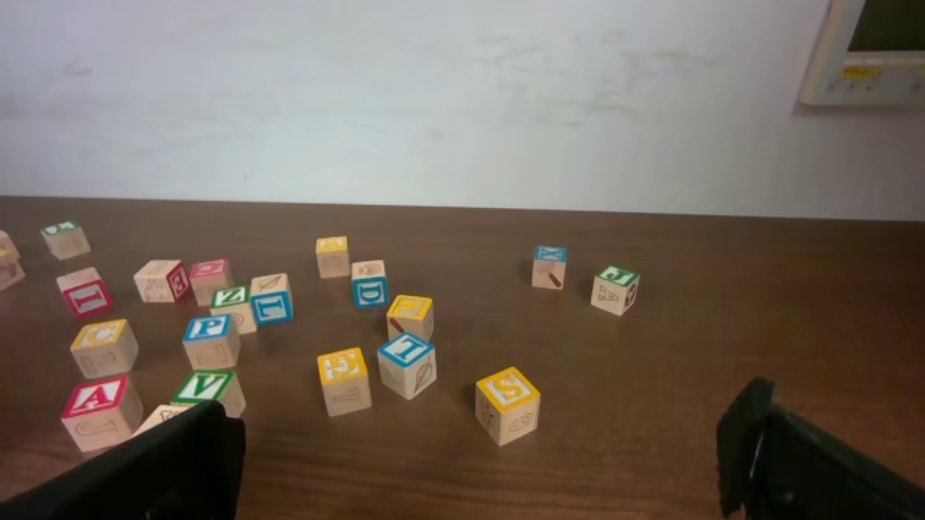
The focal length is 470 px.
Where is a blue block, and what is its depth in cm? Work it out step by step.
Position in the image: (270, 304)
Opposite edges: (253, 311), (290, 304)
Size in pixels = sqrt((290 - 253)^2 + (311 - 304)^2) = 38 px
True size: about 3.1 cm
Depth = focal length * true size / size in pixels = 470 * 3.1 / 38 = 38.3 cm
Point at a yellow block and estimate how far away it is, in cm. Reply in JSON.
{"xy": [509, 390], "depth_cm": 30.2}
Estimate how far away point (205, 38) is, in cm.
56.5
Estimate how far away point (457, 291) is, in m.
0.463
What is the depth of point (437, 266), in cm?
50.7
